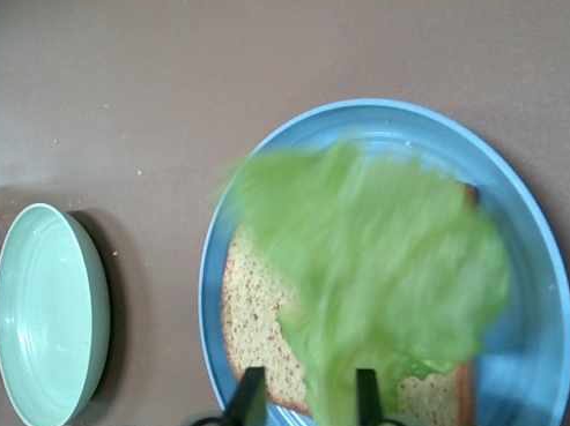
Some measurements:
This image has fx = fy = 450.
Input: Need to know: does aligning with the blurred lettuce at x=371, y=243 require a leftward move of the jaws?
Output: no
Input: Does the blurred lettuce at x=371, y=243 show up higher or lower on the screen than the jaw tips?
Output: higher
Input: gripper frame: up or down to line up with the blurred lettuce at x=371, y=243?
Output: up
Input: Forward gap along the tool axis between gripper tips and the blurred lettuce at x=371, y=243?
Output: approximately 2.8 centimetres
